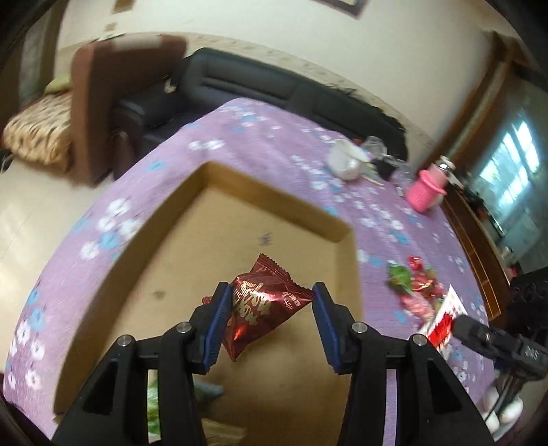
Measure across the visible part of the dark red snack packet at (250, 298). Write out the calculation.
Real span ≈ 3.7 cm
Edge pixels: (234, 278), (274, 329)
Apparent span = √((274 - 234)² + (329 - 278)²) = 65 px
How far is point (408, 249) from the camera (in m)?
0.349
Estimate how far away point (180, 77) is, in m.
1.062
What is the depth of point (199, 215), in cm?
22.2
